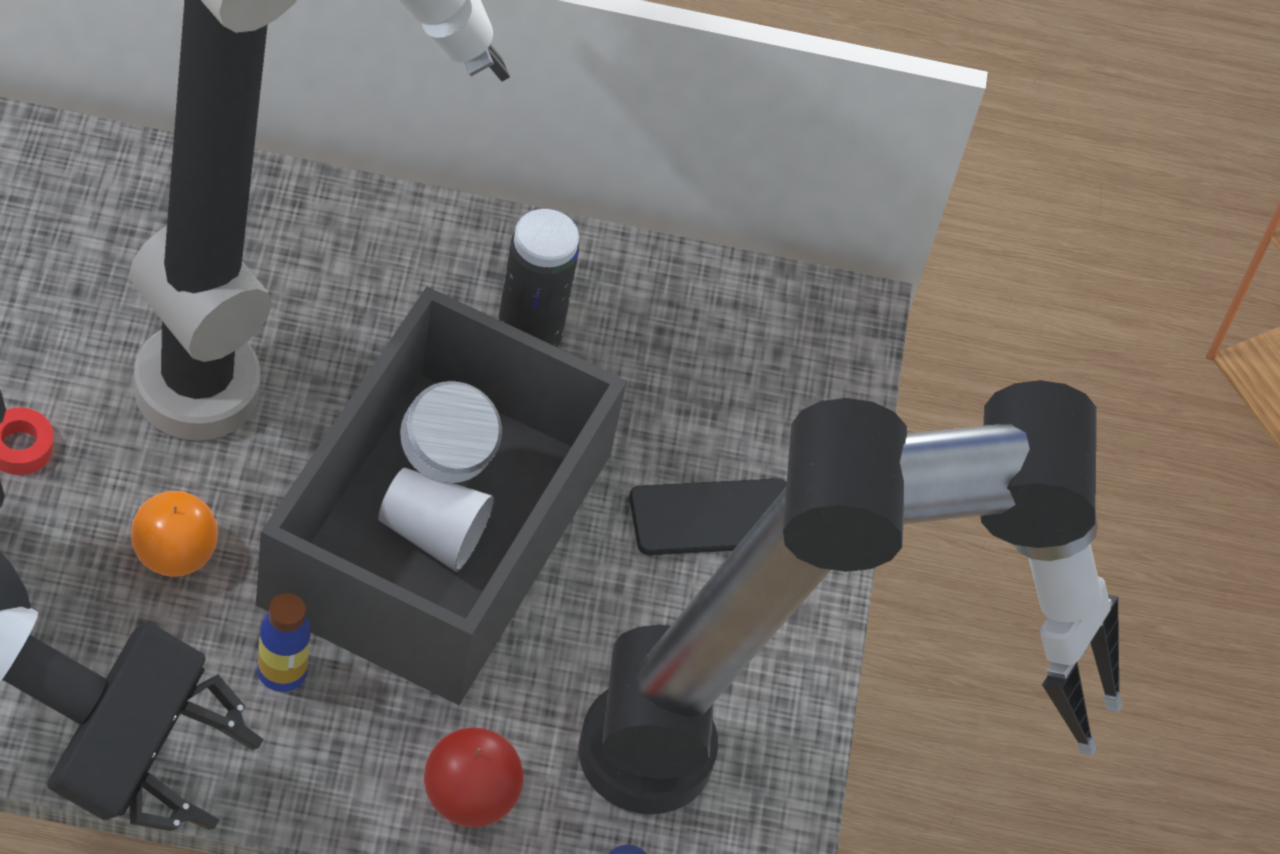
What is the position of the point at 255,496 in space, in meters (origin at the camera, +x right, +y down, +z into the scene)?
(-0.342, 0.062, 2.902)

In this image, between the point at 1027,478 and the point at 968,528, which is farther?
the point at 968,528

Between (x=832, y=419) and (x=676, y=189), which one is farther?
(x=676, y=189)

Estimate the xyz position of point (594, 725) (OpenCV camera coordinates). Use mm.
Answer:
(-39, 254, 2777)

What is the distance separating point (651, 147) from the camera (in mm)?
3074

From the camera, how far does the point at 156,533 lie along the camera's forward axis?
2.79 meters

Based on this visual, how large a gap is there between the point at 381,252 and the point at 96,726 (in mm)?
676

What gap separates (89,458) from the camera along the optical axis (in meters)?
2.90

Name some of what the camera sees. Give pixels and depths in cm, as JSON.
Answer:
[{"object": "phone", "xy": [699, 514], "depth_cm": 294.4}, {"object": "jar", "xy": [540, 274], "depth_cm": 291.7}]

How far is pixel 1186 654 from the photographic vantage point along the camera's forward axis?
3.83m

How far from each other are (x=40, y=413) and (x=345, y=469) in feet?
0.91

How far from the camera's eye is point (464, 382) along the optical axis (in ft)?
9.76

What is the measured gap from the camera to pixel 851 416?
2426mm

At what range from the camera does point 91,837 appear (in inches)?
138.29

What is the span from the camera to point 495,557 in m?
2.90

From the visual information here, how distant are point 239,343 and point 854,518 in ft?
2.27

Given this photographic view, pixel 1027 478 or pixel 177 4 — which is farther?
pixel 177 4

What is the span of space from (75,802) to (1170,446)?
1.81 m
